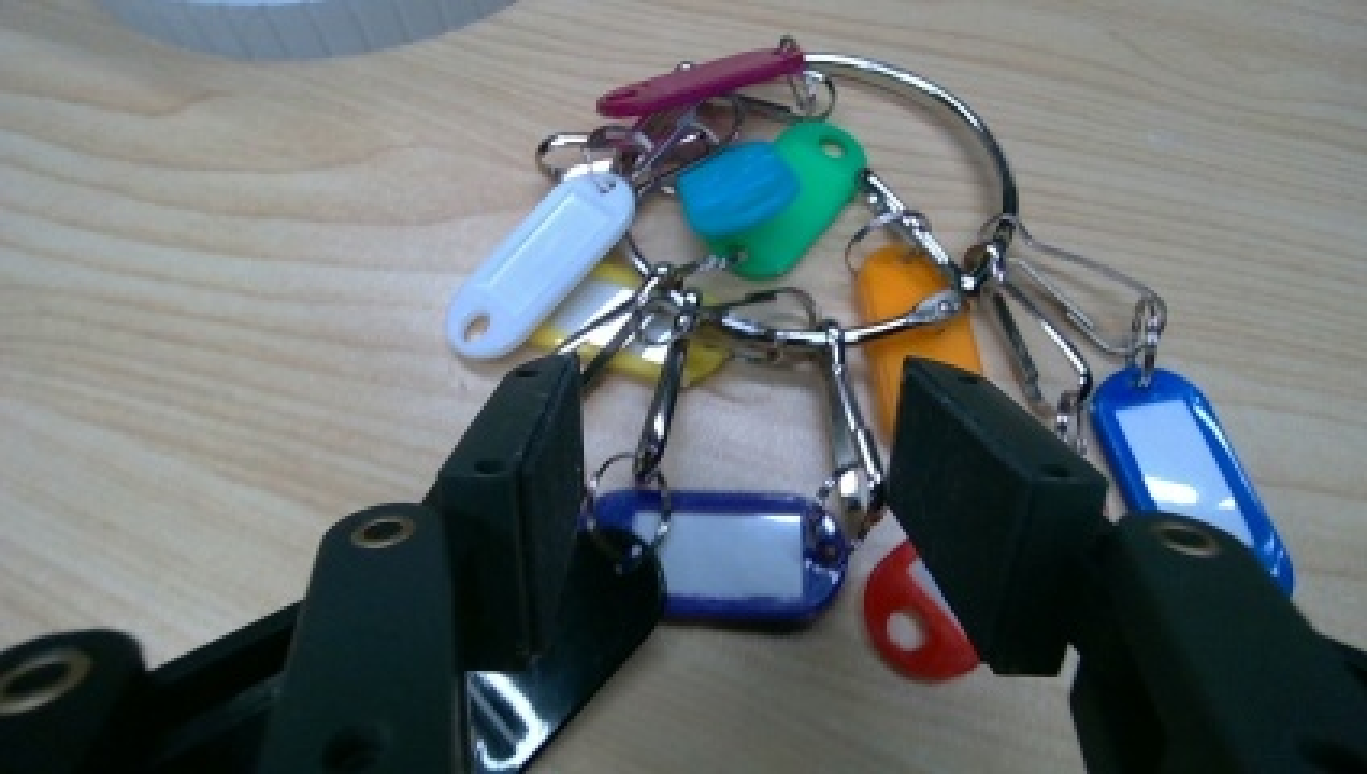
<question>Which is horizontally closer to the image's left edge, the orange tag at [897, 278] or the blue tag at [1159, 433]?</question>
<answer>the orange tag</answer>
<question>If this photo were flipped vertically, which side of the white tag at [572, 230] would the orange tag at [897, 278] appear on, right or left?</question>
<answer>right</answer>
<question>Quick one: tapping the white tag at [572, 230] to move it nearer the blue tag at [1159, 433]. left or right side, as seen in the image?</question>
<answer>left</answer>
